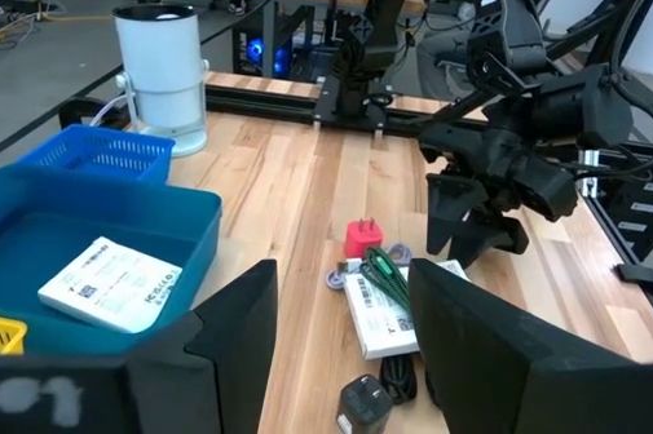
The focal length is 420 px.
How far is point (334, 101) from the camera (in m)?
0.761
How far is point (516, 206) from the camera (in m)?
0.429
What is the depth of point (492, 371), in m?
0.068
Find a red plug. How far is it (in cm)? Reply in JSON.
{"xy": [365, 235], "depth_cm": 45.4}
